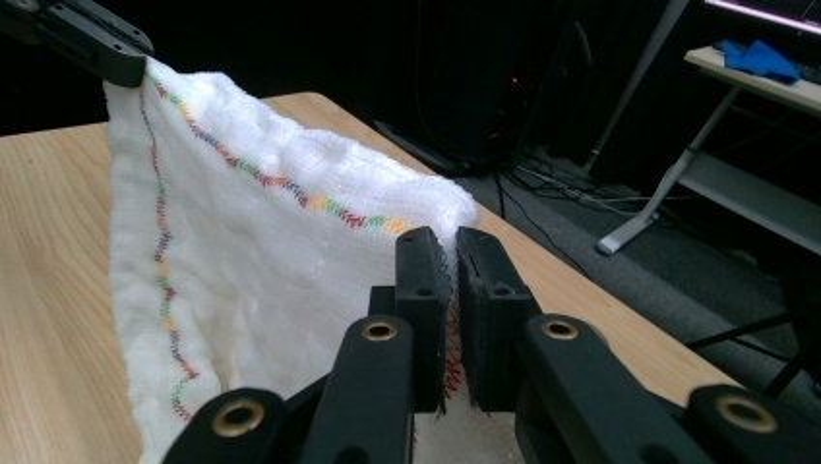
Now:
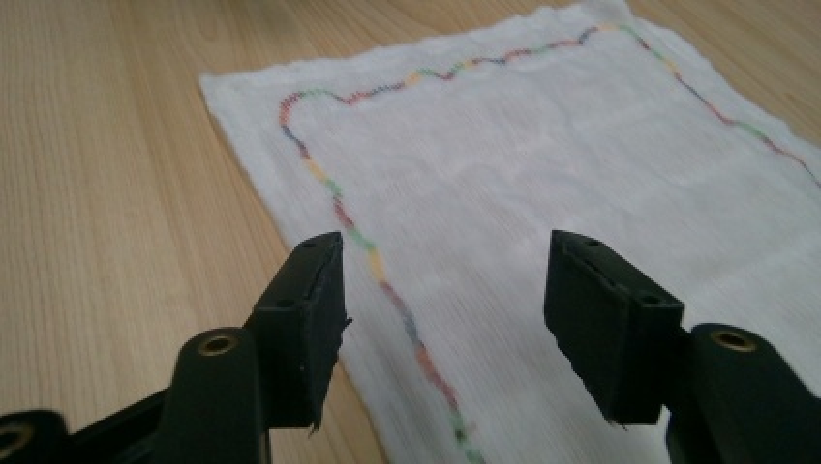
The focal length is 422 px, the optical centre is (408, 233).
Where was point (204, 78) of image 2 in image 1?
out of view
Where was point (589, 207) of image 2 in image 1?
hidden
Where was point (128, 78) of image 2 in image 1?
out of view
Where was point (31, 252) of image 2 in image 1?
out of view
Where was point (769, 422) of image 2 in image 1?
on the gripper
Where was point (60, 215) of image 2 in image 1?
out of view
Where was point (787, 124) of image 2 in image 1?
hidden
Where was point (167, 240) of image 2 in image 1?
out of view
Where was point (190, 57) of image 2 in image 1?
out of view
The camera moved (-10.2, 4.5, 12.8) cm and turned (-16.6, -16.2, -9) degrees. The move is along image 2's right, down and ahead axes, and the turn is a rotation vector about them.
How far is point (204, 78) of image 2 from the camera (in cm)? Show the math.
Same point in image 1: out of view, so can't triangulate
Estimated depth ≈ 20.7 cm
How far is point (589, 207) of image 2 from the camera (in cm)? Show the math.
Same point in image 1: hidden, so can't triangulate
Estimated depth ≈ 19.0 cm
